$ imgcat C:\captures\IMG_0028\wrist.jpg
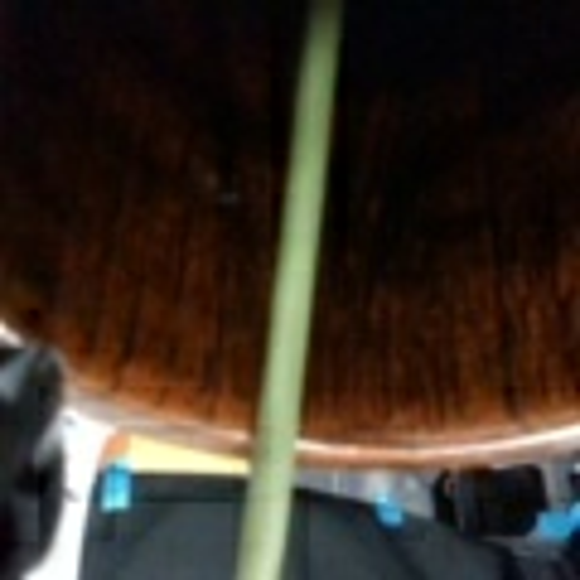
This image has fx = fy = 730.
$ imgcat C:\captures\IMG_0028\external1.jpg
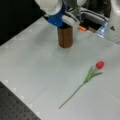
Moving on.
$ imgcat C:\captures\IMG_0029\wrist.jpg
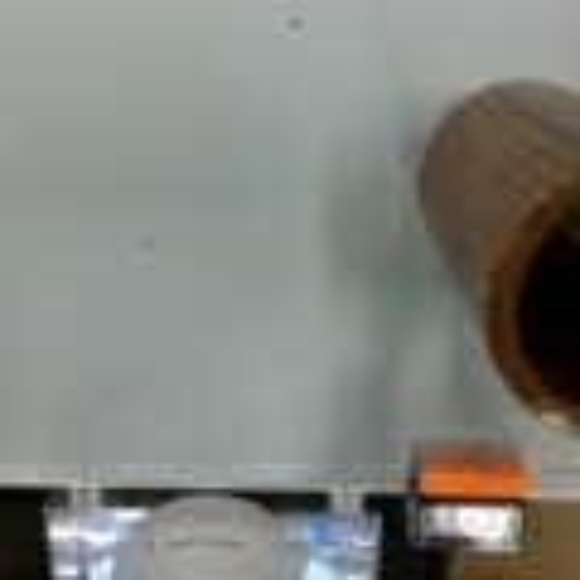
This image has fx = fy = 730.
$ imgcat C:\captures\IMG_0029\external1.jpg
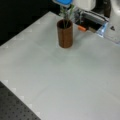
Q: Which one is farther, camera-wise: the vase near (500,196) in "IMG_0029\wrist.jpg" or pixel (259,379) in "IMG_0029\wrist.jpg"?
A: Pixel (259,379) in "IMG_0029\wrist.jpg".
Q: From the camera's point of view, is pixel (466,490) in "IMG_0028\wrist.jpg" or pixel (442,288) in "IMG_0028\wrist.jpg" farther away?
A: Pixel (466,490) in "IMG_0028\wrist.jpg".
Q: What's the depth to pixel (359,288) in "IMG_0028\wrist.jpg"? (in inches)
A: 4.0 inches.
